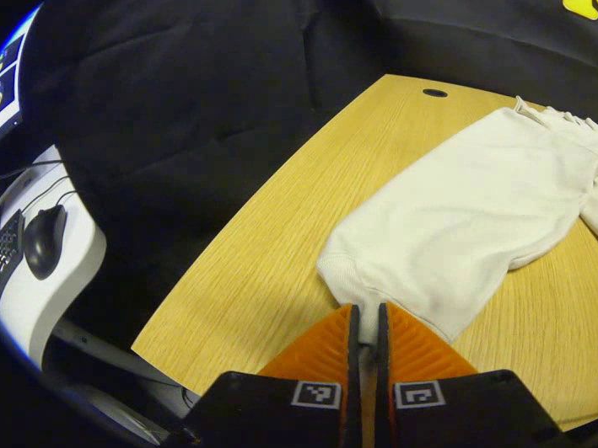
camera depth of the sleeve cuff located at (x=351, y=274) (centimeters)	15.3
camera depth of pixel (x=433, y=24) (centimeters)	40.9
camera depth of pixel (x=445, y=275) (centimeters)	14.3
camera depth of pixel (x=287, y=221) (centimeters)	21.4
camera depth of pixel (x=336, y=285) (centimeters)	15.3
camera depth of pixel (x=240, y=265) (centimeters)	18.8
